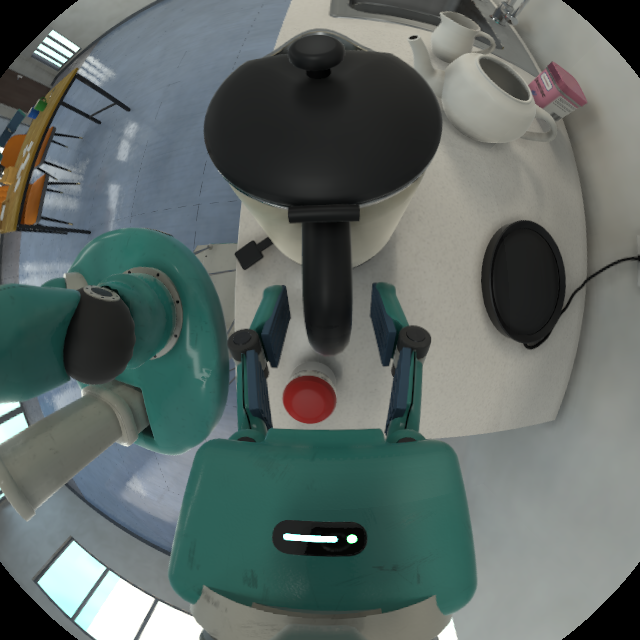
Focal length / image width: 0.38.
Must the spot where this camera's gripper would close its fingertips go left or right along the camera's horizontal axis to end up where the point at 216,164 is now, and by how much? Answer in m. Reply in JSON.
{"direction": "left", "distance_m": 0.052}

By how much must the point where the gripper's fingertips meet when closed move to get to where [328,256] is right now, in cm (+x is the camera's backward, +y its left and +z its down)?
(3.5, 0.2, -2.3)

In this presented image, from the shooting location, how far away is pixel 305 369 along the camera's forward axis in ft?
0.914

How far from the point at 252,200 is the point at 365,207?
5.2cm

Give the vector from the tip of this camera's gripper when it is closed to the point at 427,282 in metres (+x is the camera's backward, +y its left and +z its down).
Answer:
(-0.147, -0.131, -0.044)

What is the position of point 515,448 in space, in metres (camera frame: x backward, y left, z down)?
(-0.405, -0.492, 0.323)

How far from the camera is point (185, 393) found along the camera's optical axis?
37.2 centimetres

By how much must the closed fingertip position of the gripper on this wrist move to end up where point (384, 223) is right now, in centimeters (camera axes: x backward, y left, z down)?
(0.3, -3.3, -5.4)

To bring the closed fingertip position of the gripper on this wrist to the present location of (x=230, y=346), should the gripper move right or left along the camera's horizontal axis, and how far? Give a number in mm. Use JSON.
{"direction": "left", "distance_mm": 44}

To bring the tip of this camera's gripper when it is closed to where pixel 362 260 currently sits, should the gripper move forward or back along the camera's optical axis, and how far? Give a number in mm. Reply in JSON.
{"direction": "forward", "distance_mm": 102}

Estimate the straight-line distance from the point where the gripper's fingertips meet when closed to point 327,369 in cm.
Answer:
17.2

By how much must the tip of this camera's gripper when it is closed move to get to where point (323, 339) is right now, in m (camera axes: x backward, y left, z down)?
(0.022, 0.004, 0.013)

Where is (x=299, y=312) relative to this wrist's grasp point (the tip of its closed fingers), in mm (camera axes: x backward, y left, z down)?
(-163, 31, -5)

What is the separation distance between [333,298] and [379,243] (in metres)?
0.117

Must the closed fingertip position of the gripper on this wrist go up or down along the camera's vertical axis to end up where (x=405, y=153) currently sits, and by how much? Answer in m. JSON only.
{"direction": "up", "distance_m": 0.064}

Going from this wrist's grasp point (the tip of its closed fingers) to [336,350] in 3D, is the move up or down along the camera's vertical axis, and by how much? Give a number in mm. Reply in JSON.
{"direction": "down", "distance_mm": 20}

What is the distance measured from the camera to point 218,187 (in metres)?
1.136

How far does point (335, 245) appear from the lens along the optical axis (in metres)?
0.101

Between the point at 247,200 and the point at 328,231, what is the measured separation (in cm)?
4.6

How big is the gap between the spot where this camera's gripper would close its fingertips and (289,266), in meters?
0.172
